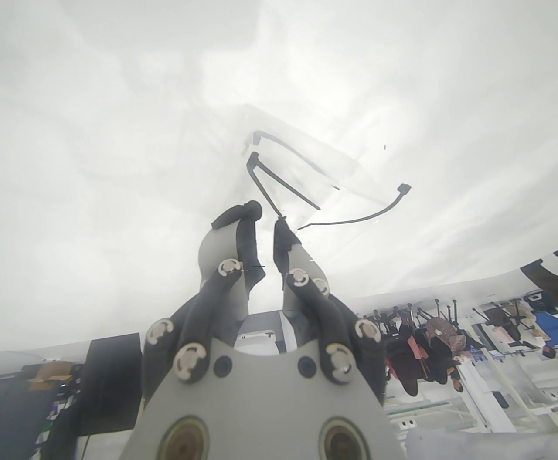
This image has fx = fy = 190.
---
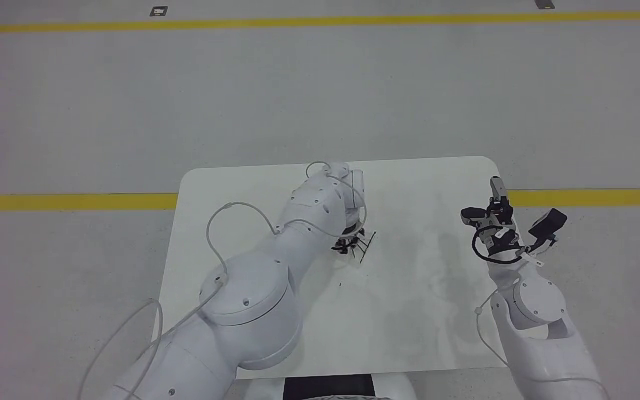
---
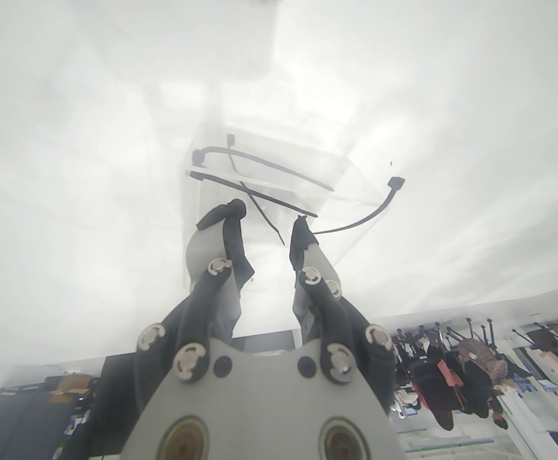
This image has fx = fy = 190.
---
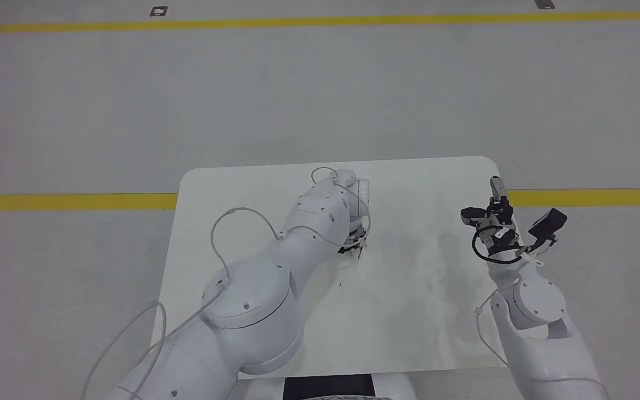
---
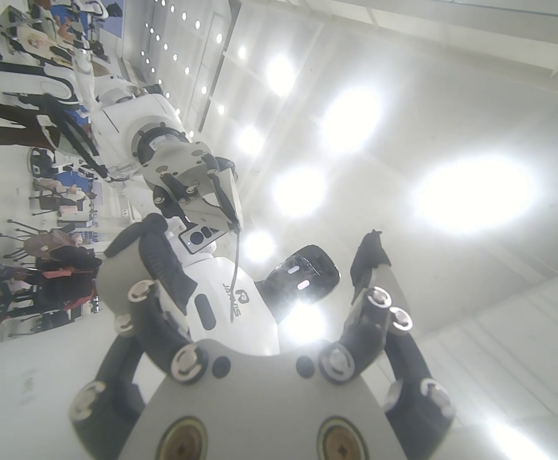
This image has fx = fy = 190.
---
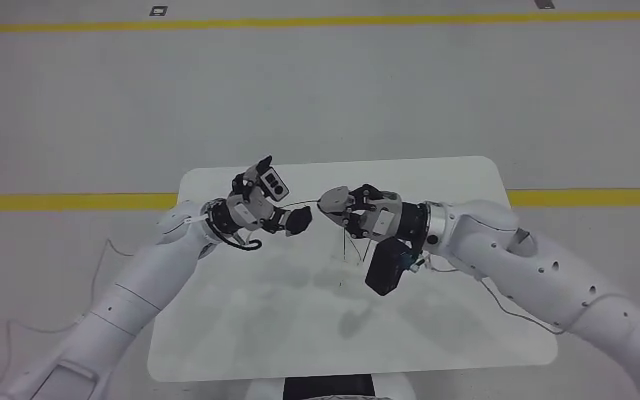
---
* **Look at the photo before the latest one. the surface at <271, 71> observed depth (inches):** 216.1
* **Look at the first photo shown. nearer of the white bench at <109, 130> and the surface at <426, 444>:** white bench at <109, 130>
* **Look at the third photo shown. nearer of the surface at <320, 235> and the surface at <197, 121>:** surface at <197, 121>
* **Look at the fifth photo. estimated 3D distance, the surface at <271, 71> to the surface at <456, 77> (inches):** 166.0
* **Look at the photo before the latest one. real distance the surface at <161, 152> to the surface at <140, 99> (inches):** 4.8
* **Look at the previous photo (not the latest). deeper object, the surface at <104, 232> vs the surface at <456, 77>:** surface at <104, 232>
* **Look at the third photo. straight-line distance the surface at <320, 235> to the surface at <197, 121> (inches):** 5.0
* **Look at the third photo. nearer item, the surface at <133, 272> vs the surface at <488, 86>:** surface at <488, 86>
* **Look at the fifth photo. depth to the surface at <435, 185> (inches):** 162.5
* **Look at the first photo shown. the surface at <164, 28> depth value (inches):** 3.0
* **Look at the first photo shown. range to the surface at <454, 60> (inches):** 3.9
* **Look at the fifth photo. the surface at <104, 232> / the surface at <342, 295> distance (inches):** 264.8
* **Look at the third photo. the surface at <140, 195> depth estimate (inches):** 4.9
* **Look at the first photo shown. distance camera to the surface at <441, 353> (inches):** 112.2
